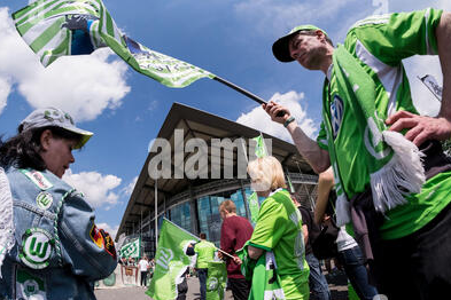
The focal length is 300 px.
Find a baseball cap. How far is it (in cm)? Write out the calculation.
Pixel: (55, 121)
Endpoints: (25, 117), (92, 133)
Size in the image = √((92 - 25)² + (133 - 117)²) = 69 px
Real size ≈ 27.5 cm
Depth = focal length × real size / size in the image = 300 × 27.5 / 69 = 119.6 cm
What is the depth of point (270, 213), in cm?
155.1
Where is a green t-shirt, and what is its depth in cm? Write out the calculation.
Pixel: (390, 100)
Endpoints: (381, 15), (393, 237)
Size in the image = √((393 - 381)² + (237 - 15)²) = 222 px
Real size ≈ 69.3 cm
Depth = focal length × real size / size in the image = 300 × 69.3 / 222 = 93.6 cm
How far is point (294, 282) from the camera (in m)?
1.55
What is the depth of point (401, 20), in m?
0.92
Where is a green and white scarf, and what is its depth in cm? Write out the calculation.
Pixel: (374, 141)
Endpoints: (337, 47), (393, 207)
Size in the image = √((393 - 337)² + (207 - 47)²) = 170 px
Real size ≈ 49.1 cm
Depth = focal length × real size / size in the image = 300 × 49.1 / 170 = 86.6 cm
